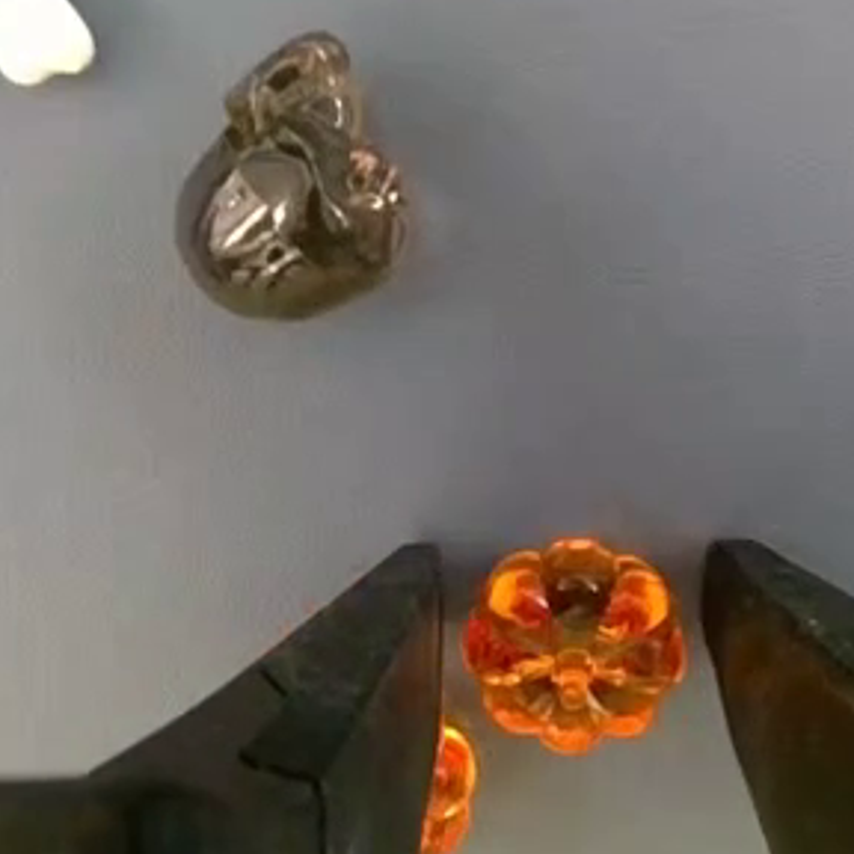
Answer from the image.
Q: If the dark grey skull is towed to the right on screen, is it being pulled toward the white bone?
A: no
Q: Which way, left or right in the image, would the white bone be shoved if the dark grey skull were pushed straight into it?
A: left
